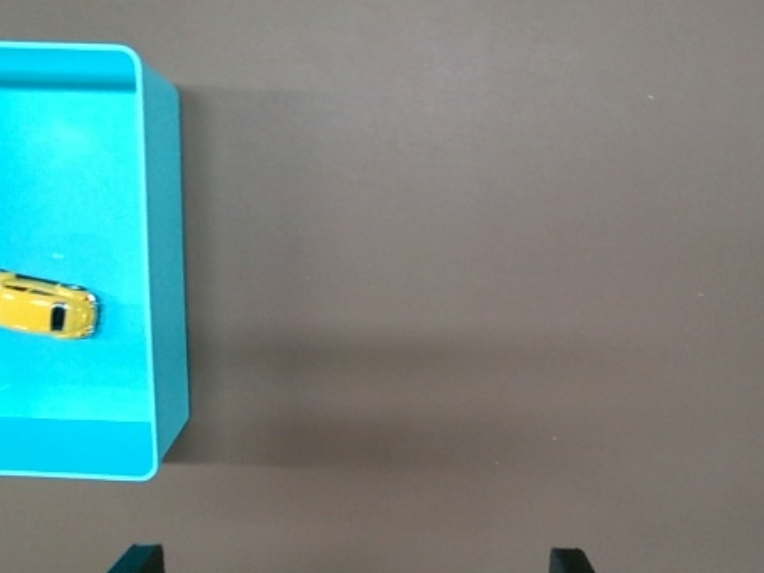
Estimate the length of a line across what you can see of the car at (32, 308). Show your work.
Actual size ≈ 4.7 cm
Endpoints: (27, 334), (39, 280)
Apparent size = sqrt((39 - 27)^2 + (334 - 280)^2) = 55 px
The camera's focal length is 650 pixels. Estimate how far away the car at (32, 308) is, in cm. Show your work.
Distance from the camera = focal length * actual size / apparent size = 650 * 4.7 / 55 = 55.5 cm
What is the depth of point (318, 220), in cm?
56.7
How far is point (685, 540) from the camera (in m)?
0.621
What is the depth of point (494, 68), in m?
0.543
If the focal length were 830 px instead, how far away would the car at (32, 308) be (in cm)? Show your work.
Distance from the camera = focal length * actual size / apparent size = 830 * 4.7 / 55 = 70.9 cm
